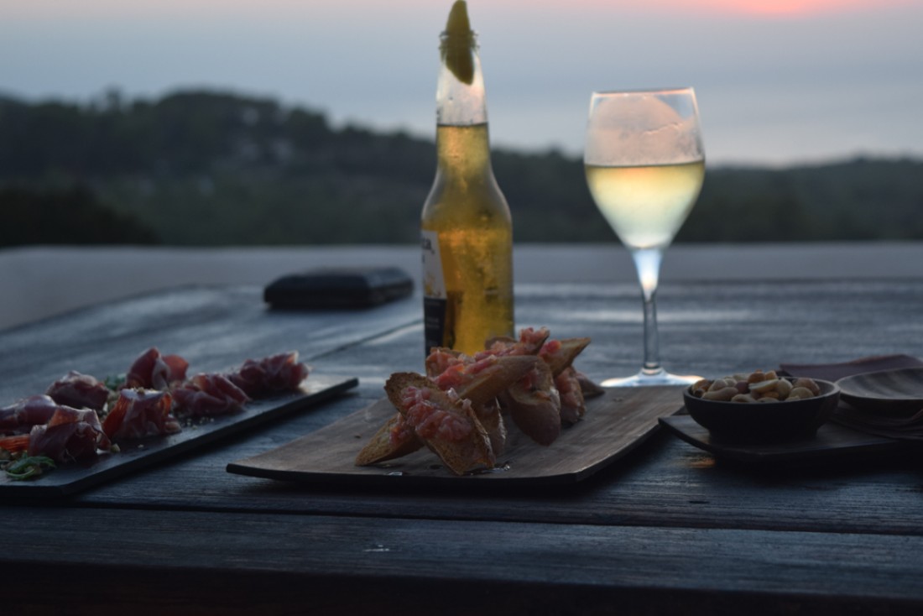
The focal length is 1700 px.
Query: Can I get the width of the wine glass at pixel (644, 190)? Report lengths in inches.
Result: It measures about 3.1 in.
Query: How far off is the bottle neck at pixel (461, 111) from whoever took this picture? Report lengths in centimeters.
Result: It's 125.1 cm away.
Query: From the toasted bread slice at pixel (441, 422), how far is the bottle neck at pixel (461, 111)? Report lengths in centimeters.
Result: Around 35.0 cm, point to point.
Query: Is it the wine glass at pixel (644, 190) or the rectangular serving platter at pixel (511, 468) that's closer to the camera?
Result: The rectangular serving platter is in front.
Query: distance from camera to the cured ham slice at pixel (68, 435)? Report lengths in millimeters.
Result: About 1032 mm from the camera.
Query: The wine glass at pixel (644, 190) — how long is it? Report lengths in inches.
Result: It measures roughly 8.4 in.
